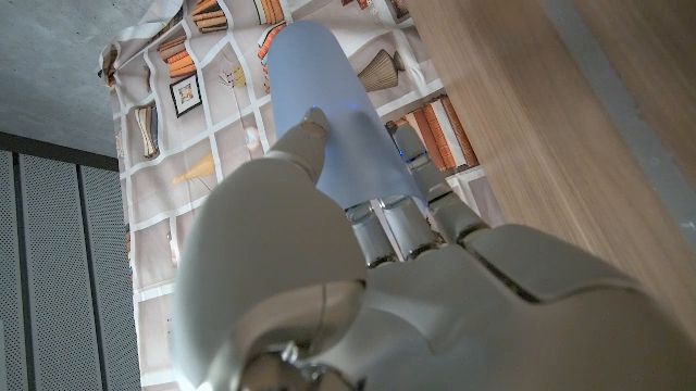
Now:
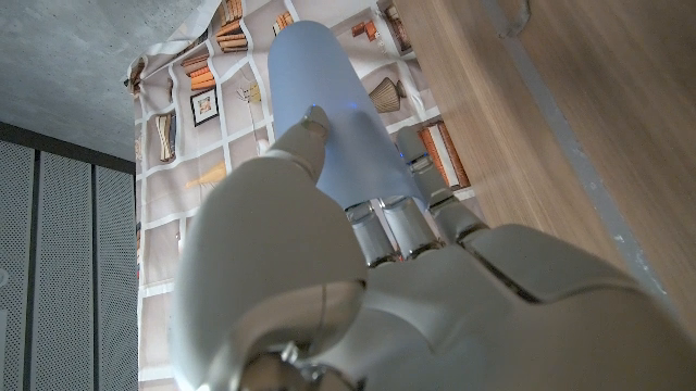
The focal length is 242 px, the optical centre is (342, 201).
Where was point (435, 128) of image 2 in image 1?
[438, 103]
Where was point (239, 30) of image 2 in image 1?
[217, 7]
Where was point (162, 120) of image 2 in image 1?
[142, 112]
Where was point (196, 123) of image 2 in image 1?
[178, 113]
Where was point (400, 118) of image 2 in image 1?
[399, 95]
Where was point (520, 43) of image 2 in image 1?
out of view
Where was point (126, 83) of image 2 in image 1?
[100, 74]
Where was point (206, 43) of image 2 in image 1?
[181, 24]
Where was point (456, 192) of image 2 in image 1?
[462, 174]
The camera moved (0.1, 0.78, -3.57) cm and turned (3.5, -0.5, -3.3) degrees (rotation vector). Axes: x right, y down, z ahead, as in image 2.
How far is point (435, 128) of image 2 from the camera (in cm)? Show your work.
Match in image 1: (438, 103)
Lens distortion: small, but non-square pixels can throw off triangulation
Estimated depth: about 49.3 cm
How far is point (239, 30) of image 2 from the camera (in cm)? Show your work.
Match in image 1: (217, 7)
Lens distortion: small, but non-square pixels can throw off triangulation
Estimated depth: about 73.1 cm
